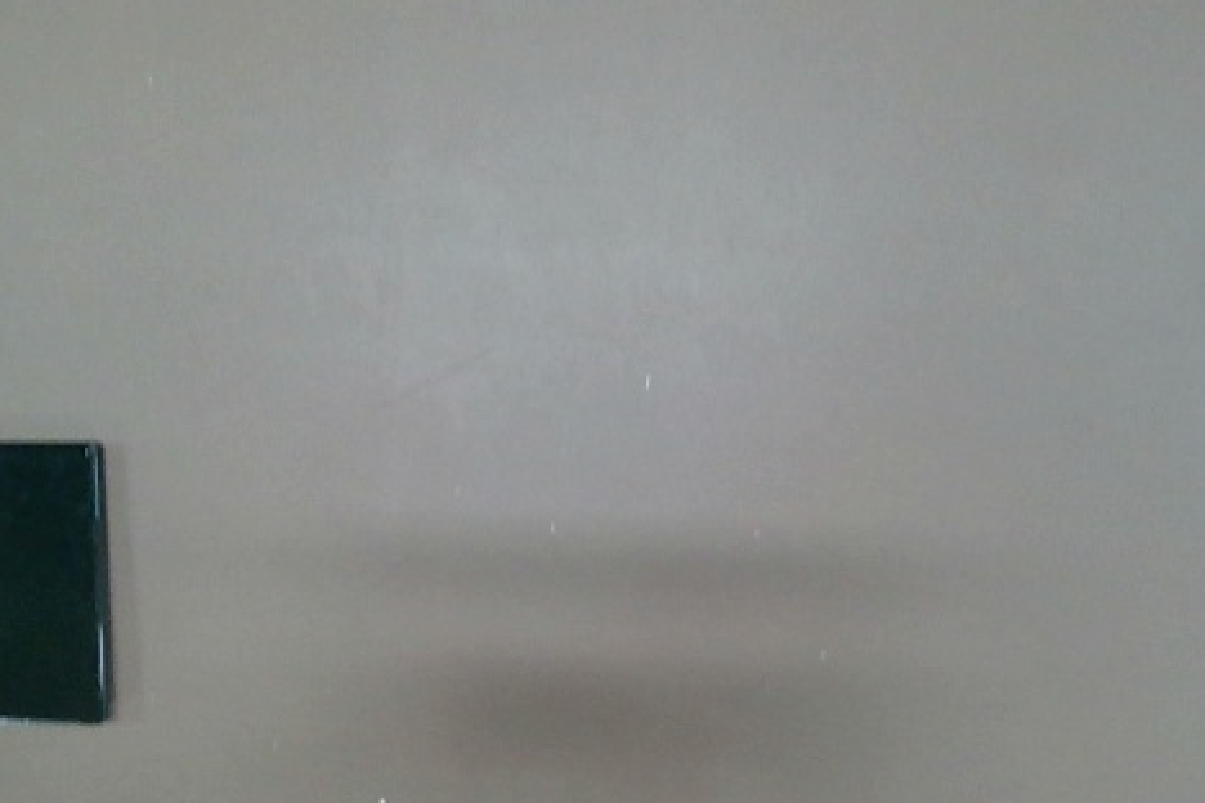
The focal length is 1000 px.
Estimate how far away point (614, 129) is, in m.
0.52
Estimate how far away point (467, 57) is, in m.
0.52
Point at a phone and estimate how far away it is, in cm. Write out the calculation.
Position in the image: (32, 490)
Edges: (36, 444), (44, 720)
Size in the image = sqrt((44 - 36)**2 + (720 - 444)**2) = 276 px
Real size ~ 15.4 cm
Depth = focal length * real size / size in the image = 1000 * 15.4 / 276 = 55.8 cm
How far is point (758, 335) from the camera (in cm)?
52.7
